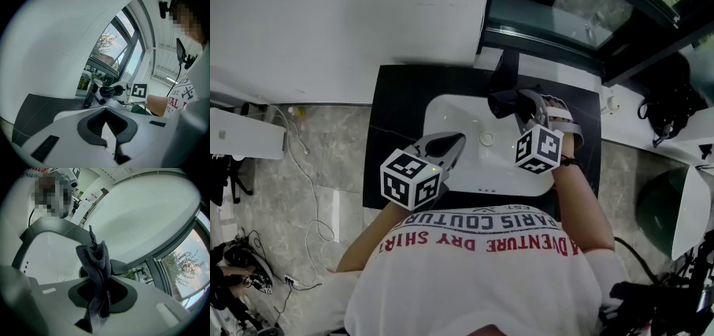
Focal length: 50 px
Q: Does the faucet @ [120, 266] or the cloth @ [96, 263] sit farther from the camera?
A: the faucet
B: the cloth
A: A
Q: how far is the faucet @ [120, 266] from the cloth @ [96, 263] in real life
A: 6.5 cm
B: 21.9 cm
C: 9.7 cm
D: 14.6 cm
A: C
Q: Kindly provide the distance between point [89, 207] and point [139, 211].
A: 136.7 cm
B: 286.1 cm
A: A
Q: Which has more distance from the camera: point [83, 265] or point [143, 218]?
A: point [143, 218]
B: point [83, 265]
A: A
